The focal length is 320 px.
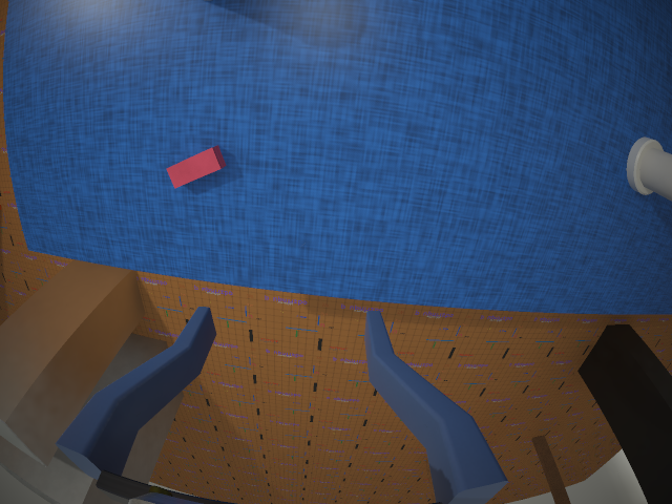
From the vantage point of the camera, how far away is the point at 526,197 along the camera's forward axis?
14.33 inches

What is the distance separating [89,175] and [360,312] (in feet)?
3.91

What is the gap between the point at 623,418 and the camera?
43.76 inches

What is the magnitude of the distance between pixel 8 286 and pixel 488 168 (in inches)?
111.34

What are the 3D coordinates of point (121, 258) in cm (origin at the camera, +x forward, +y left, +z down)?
(42.3, 33.6, 1.1)

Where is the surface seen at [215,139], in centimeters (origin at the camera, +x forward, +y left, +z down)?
(34.3, 14.2, -13.3)

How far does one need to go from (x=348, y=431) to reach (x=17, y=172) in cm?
209.4

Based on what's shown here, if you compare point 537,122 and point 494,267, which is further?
point 494,267

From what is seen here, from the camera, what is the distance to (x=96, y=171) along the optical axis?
1.173ft

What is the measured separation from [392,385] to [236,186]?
0.33 meters

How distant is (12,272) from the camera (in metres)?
1.39

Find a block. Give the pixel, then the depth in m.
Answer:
[196, 166], 0.339 m

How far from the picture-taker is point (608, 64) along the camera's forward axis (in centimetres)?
26.6

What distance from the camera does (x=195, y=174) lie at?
344 millimetres

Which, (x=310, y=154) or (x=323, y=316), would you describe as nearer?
(x=310, y=154)

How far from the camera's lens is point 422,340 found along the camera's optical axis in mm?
1467

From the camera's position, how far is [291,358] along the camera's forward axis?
154.1 cm

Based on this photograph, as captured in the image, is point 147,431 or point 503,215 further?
point 147,431
